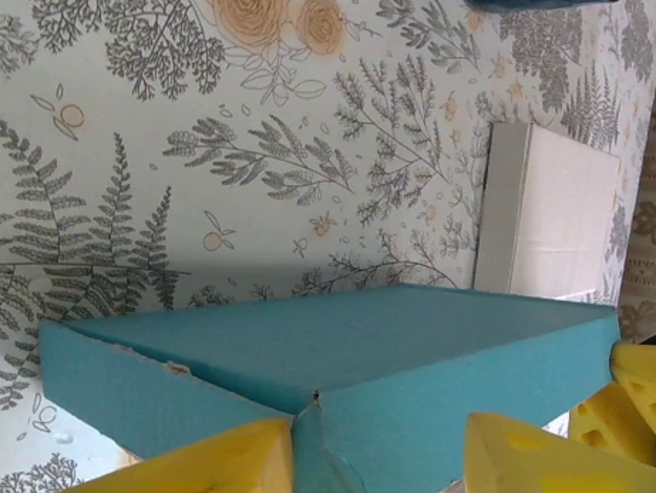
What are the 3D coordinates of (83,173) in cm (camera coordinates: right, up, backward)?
(-8.5, 2.6, -19.9)

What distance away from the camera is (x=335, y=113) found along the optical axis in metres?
0.28

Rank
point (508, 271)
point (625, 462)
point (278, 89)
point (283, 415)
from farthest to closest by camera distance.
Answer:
point (508, 271) > point (278, 89) > point (283, 415) > point (625, 462)

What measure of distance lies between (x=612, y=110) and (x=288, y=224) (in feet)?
1.49

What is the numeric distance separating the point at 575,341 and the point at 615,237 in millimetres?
489

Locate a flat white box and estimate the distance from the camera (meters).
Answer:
[549, 218], 0.411 meters

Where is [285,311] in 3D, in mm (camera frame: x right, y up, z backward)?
(-17, -26, -228)

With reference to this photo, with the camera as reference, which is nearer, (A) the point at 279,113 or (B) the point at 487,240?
(A) the point at 279,113

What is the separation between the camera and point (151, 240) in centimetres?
22.1

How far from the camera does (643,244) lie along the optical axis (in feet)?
2.30

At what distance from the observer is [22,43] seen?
180mm

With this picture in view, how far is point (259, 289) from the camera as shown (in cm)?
26.3

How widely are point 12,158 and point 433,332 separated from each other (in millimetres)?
146

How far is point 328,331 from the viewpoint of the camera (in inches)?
7.21

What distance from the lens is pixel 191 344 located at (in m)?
0.16

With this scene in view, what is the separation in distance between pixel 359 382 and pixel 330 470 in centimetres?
2.0

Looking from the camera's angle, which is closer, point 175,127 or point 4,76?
point 4,76

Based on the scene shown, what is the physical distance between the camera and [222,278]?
247mm
